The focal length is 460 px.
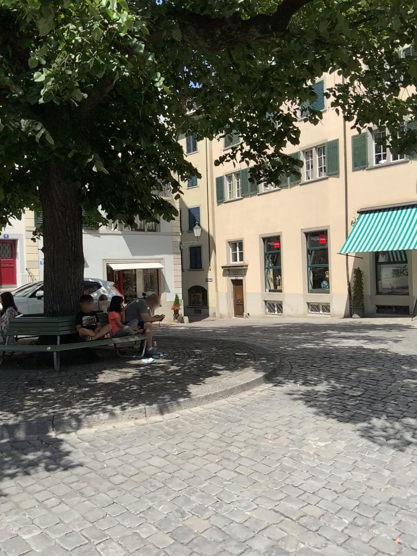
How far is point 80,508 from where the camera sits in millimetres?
2834

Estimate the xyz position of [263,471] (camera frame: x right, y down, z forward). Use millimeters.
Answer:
(375, 1369, 3254)

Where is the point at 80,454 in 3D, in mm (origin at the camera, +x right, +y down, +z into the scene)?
(-1008, 1387, 3621)

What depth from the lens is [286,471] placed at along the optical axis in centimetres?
325

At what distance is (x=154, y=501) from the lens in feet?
9.47

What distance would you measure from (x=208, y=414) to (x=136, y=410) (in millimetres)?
719

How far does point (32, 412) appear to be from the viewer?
14.9ft

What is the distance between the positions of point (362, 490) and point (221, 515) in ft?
3.13

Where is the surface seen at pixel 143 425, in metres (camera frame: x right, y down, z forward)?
(-0.59, 1.33, 4.14)

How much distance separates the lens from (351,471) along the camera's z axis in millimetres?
3232

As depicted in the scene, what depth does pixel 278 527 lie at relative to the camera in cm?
261

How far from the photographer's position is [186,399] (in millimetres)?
4883

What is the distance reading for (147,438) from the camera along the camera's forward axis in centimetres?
385

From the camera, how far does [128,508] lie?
282cm
